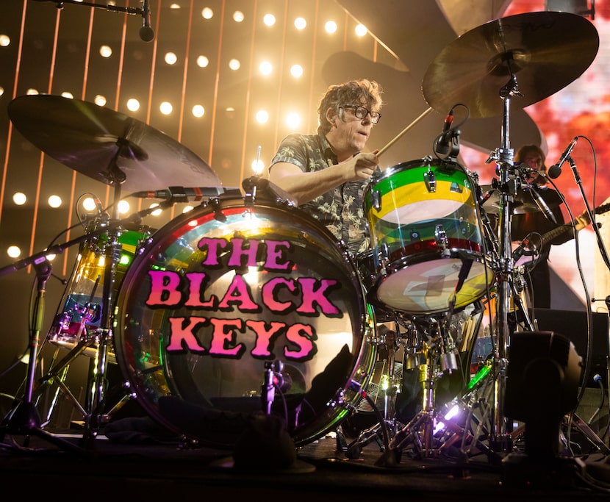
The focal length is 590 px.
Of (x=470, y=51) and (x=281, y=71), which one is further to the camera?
(x=281, y=71)

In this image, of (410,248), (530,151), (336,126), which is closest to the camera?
(410,248)

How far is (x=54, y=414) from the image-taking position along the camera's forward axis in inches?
158

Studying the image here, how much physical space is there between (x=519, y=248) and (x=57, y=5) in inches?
126

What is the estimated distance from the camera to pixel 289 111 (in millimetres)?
4809

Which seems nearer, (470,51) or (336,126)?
(470,51)

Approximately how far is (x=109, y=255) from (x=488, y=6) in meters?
3.85

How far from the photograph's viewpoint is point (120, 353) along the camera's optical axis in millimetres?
2305

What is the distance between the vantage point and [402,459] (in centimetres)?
219

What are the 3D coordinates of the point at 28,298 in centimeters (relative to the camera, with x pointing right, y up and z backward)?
(-202, -34, -433)

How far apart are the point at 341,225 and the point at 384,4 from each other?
2.68m

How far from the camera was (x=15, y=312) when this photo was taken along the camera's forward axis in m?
4.34

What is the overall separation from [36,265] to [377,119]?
6.45 ft

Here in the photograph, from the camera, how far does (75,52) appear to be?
15.5 feet

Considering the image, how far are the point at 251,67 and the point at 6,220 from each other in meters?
2.25

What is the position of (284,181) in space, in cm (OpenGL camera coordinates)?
(-10, 33, -278)

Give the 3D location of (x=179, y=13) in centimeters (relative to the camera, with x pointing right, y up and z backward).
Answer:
(-102, 194, -484)

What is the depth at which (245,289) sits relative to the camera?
236 centimetres

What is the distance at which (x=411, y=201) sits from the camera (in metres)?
2.31

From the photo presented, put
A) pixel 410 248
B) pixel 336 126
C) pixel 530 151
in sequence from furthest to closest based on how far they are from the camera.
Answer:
pixel 530 151, pixel 336 126, pixel 410 248

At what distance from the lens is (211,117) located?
15.6 ft

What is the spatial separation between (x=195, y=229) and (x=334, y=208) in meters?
0.78

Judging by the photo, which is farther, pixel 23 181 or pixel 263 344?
pixel 23 181
